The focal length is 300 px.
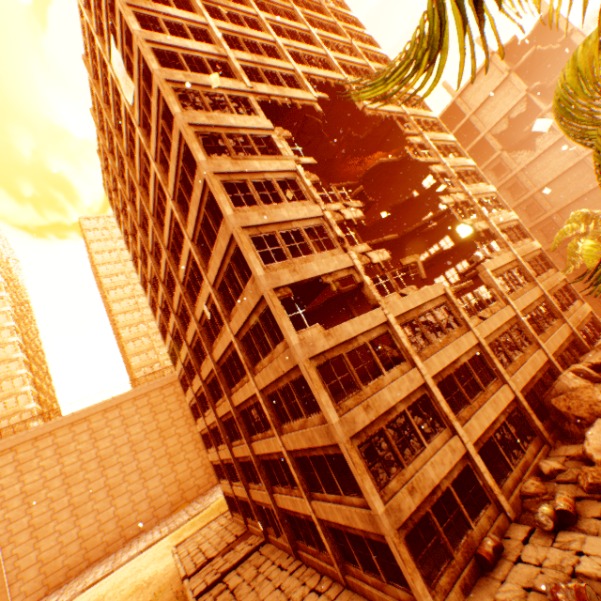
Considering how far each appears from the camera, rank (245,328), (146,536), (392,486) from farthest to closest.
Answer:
1. (146,536)
2. (245,328)
3. (392,486)

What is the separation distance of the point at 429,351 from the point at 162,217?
18696 mm

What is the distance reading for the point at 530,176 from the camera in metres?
34.6

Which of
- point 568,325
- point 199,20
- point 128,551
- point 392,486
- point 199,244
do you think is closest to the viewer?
point 392,486

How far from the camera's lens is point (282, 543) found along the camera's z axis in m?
18.3

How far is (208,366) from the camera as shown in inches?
826

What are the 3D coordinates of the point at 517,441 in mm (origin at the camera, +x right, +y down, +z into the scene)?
(9896, 6434, 13680)

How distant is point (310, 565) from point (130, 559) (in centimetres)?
2796

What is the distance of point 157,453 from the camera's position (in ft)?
147

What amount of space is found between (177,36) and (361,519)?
89.0 feet

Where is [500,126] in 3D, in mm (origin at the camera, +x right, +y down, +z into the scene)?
(23636, -20633, 35594)

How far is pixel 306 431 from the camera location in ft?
39.0

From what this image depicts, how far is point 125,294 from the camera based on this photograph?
62.2 meters

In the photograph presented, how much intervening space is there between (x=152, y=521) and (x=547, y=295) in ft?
172

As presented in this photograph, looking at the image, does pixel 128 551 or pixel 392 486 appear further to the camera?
pixel 128 551

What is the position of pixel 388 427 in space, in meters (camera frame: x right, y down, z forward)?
(5.38, 7.80, 18.42)

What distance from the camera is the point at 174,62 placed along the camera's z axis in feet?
51.9

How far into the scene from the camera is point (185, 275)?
65.3 ft

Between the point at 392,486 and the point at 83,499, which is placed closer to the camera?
the point at 392,486

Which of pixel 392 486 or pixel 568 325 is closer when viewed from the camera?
pixel 392 486

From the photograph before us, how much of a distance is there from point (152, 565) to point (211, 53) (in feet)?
134

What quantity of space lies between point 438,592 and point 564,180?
40043mm

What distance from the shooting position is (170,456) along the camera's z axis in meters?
45.2
